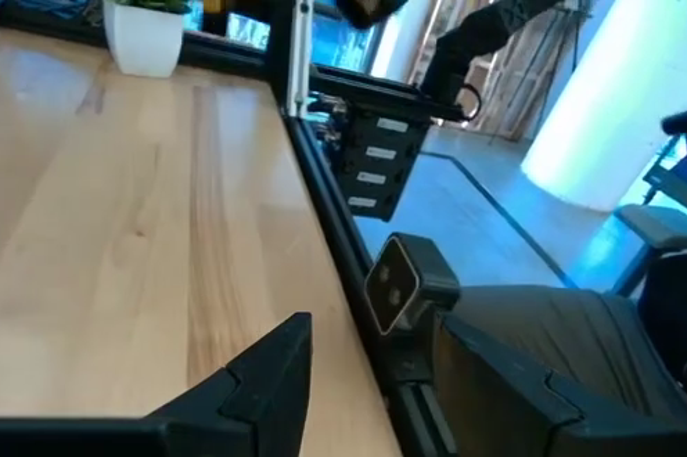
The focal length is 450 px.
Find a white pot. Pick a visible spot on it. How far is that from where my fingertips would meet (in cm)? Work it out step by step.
Where the fingertips would meet: pixel (371, 332), depth ≈ 11.0 cm
White pot: pixel (146, 33), depth ≈ 44.6 cm
Forward = object depth - fingertip depth = 44.6 - 11.0 = 33.6 cm
Right of the fingertips ≈ -19.4 cm
Down from the fingertips ≈ -24.0 cm
Distance = √(forward² + right² + down²) = √(33.6² + (-19.4)² + (-24.0)²) = 45.6 cm
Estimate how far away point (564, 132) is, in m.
3.00
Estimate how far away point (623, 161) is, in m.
2.86
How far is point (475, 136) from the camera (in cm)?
372.3
